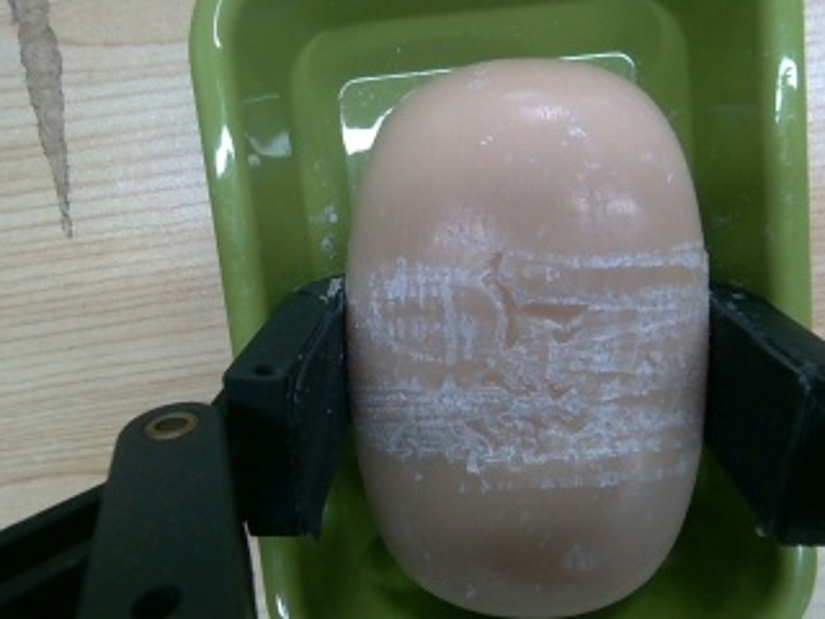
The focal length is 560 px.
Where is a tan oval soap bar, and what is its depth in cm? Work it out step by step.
Pixel: (527, 264)
Endpoints: (349, 337), (705, 337)
Size in pixels = 705 - 349 = 356 px
True size ≈ 4.9 cm
Depth = focal length * true size / size in pixels = 560 * 4.9 / 356 = 7.7 cm
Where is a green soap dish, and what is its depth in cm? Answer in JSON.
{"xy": [308, 65], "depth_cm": 11.2}
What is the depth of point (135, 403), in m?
0.13
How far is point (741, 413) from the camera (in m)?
0.08
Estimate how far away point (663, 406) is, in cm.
7.4
